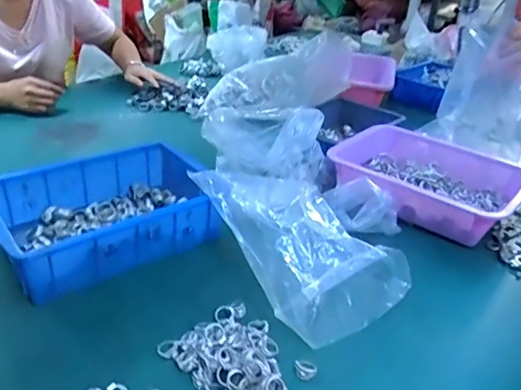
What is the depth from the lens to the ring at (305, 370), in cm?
51.4
